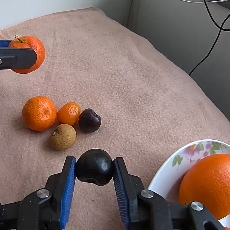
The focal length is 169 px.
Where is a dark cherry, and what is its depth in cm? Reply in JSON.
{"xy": [89, 120], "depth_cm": 17.3}
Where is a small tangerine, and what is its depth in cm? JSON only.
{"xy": [68, 113], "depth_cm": 17.5}
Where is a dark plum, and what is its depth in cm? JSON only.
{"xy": [95, 167], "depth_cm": 10.6}
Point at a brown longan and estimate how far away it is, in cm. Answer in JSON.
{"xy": [63, 137], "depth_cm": 15.6}
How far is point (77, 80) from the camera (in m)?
0.220
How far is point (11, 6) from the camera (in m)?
0.240
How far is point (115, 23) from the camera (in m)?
0.317
